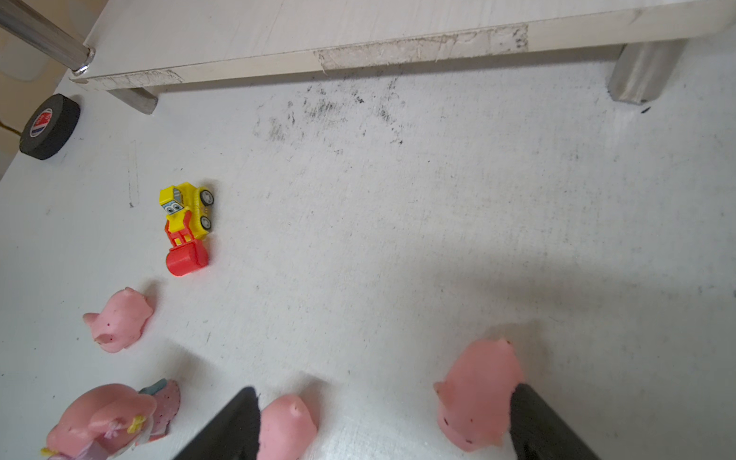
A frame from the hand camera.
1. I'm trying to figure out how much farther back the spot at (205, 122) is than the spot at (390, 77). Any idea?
Estimated 8.1cm.
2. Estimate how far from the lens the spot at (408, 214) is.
That's 20.6cm.
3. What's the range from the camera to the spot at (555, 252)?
It's 16.5cm away.
